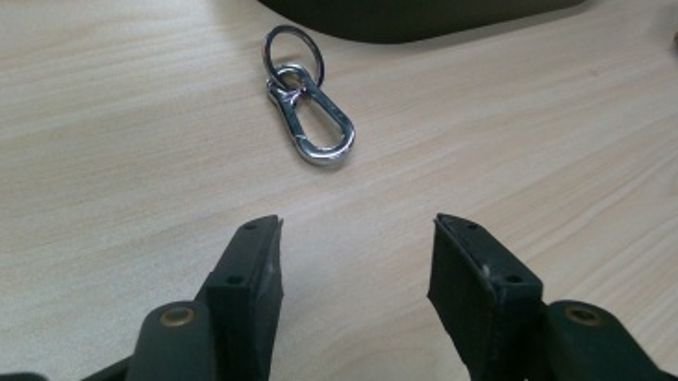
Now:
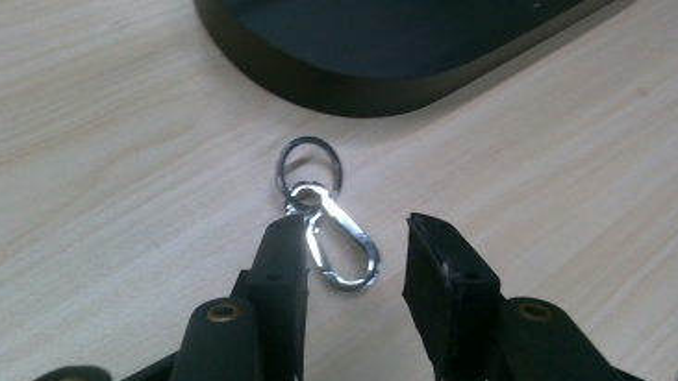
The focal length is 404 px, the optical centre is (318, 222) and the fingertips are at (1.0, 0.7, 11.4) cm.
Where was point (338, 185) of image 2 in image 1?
[318, 79]
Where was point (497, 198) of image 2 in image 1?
[467, 122]
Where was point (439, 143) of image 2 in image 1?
[416, 71]
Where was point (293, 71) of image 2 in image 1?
out of view
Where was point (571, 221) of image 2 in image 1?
[535, 153]
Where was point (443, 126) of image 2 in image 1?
[420, 60]
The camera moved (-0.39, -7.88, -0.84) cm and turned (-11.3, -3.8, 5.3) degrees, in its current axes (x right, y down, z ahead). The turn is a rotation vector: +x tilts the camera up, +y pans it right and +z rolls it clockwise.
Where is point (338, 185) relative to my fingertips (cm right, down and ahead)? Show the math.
In image 1: (318, 79)
Lens distortion: small
With the camera's turn undone = (318, 79) rotated by (11.3, 3.8, -5.3) degrees = (328, -20)
Parallax in y = -20 - 185 = -205 px
Pixels from centre = -20 - 222 = -242 px
Depth = (focal length * move down - pixels from centre * move ahead) / parallax = (404 * (-7.88) - (-242) * (-0.84)) / (-205) = (-3183.52 - 203.28) / (-205) = -3386.8 / (-205) = 16.5 cm
Right of the camera = (x - centre x) * depth / focal length = (338 - 318) * 16.5 / 404 = 0.8 cm
Down from the camera = (y - centre y) * depth / focal length = (185 - 222) * 16.5 / 404 = -1.5 cm
Offset = (right, down, depth) - fingertips = (0.8, -1.5, 16.5) - (1.0, 0.7, 11.4) = (-0.2, -2.2, 5.1) cm
If I closed now, would that point be between the fingertips? no
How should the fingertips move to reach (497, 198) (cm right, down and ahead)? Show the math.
In image 1: (467, 122)
Lens distortion: small
With the camera's turn undone = (467, 122) rotated by (11.3, 3.8, -5.3) degrees = (496, 11)
Parallax in y = 11 - 198 = -187 px
Pixels from centre = 11 - 222 = -211 px
Depth = (focal length * move down - pixels from centre * move ahead) / parallax = (404 * (-7.88) - (-211) * (-0.84)) / (-187) = (-3183.52 - 177.24) / (-187) = -3360.76 / (-187) = 18.0 cm
Right of the camera = (x - centre x) * depth / focal length = (497 - 318) * 18.0 / 404 = 8.0 cm
Down from the camera = (y - centre y) * depth / focal length = (198 - 222) * 18.0 / 404 = -1.1 cm
Offset = (right, down, depth) - fingertips = (8.0, -1.1, 18.0) - (1.0, 0.7, 11.4) = (7.0, -1.8, 6.6) cm
If I closed now, would that point be between the fingertips? no
